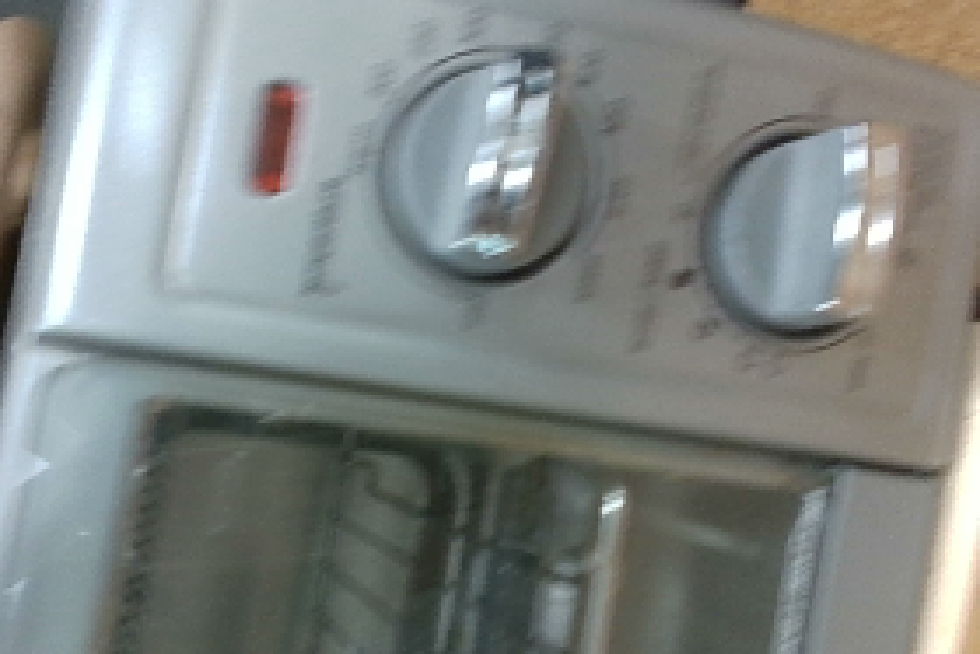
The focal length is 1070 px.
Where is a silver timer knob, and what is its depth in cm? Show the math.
Position in the image: (803, 222)
Edges: (806, 134), (806, 333)
Size in the image = 333 - 134 = 199 px
True size: about 3.6 cm
Distance = focal length * true size / size in the image = 1070 * 3.6 / 199 = 19.4 cm
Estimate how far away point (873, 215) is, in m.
0.184
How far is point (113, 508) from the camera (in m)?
0.194
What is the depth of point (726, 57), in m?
0.198
